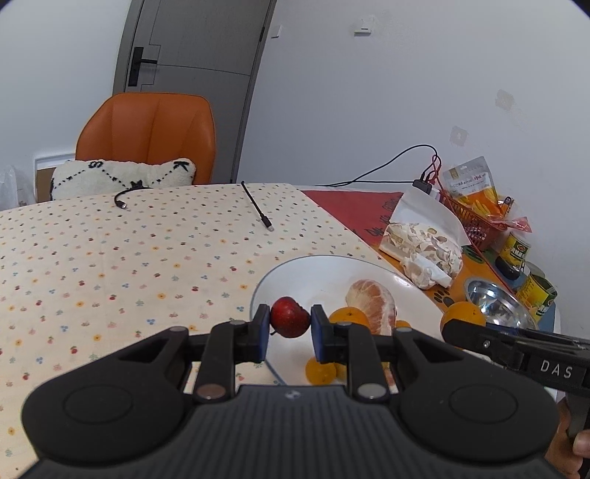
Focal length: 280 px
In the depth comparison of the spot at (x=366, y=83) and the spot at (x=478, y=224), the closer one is the spot at (x=478, y=224).
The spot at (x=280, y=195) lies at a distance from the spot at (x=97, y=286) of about 15.3 in.
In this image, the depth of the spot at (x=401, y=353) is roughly 3.3 in.
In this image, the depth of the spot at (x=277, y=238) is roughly 15.7 in.
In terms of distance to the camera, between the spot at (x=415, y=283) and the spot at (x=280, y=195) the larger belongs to the spot at (x=280, y=195).
